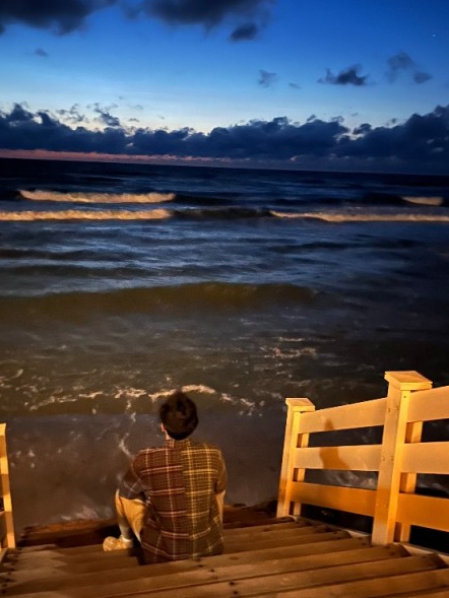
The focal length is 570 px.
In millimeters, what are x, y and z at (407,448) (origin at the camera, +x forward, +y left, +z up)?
(2932, -917, -745)

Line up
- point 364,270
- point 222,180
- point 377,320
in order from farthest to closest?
1. point 222,180
2. point 364,270
3. point 377,320

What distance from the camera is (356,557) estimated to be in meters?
2.96

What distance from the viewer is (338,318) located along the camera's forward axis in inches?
500

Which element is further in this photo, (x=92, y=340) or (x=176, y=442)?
(x=92, y=340)

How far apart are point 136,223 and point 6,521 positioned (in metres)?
26.1

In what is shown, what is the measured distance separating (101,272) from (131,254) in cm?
402

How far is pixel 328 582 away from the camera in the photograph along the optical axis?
2556mm

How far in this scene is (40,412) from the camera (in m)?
7.45

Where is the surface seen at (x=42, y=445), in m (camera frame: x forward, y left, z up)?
(6.60, 2.08, -1.67)

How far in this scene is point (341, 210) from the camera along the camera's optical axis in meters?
38.3

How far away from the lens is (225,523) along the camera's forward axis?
5.06 metres

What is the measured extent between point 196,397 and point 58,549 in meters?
4.30

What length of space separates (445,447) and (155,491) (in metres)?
1.45

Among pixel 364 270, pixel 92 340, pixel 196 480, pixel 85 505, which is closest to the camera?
pixel 196 480

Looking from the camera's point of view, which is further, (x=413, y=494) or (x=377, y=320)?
(x=377, y=320)

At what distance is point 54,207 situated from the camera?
32262 mm

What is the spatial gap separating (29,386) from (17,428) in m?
1.39

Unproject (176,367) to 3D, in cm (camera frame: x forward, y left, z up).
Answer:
(932, 78, -109)

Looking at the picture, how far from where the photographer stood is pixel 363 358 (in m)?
10.0

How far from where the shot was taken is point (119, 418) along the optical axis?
740 cm

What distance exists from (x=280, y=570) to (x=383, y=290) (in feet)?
45.8

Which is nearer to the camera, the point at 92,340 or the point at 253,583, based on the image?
the point at 253,583
